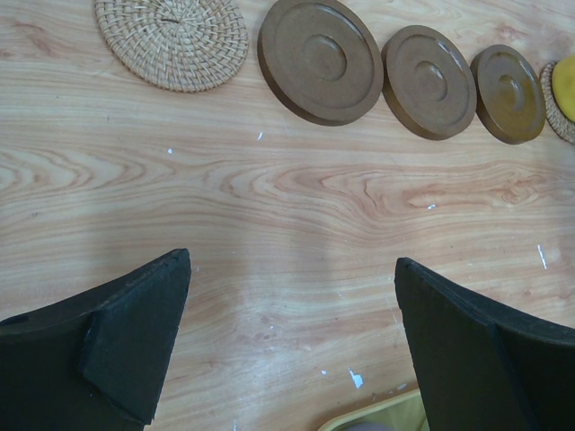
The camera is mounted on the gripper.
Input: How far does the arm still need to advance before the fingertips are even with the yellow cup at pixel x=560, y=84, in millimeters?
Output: Estimated 300 mm.
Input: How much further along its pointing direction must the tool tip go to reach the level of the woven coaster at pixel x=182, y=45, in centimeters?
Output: Close to 15.8 cm.
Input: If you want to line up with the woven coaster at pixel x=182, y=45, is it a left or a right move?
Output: From what I can see, left.
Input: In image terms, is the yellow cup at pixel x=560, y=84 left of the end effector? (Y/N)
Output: N
